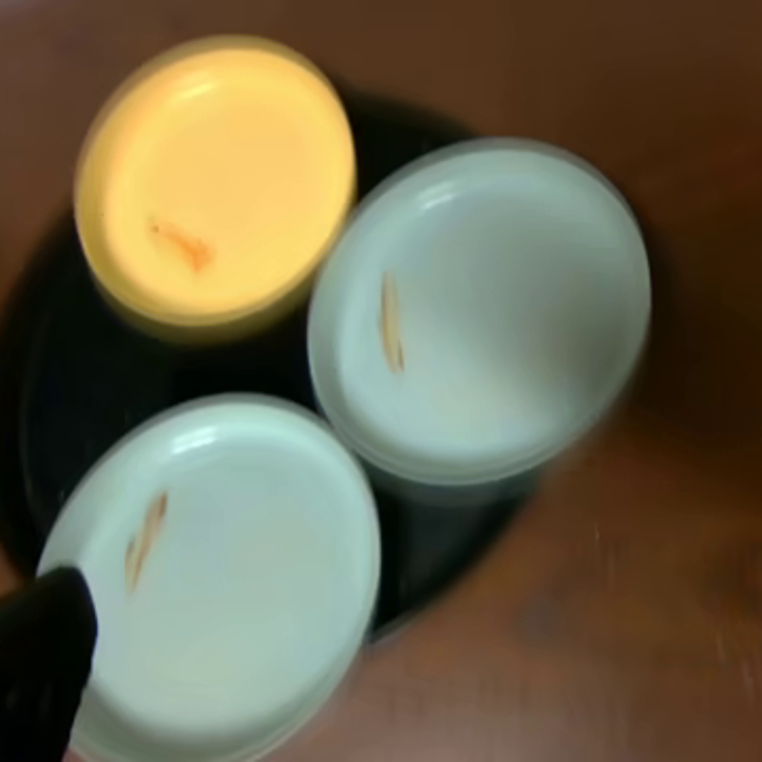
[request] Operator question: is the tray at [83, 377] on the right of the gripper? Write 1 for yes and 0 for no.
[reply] 0
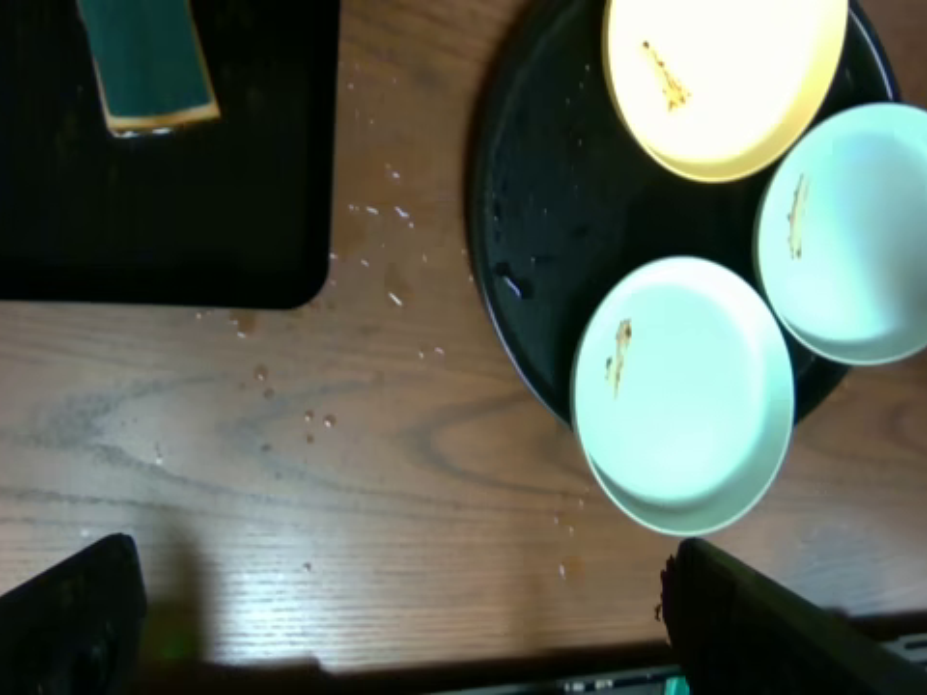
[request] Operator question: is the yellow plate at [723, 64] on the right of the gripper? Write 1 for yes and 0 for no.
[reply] 1
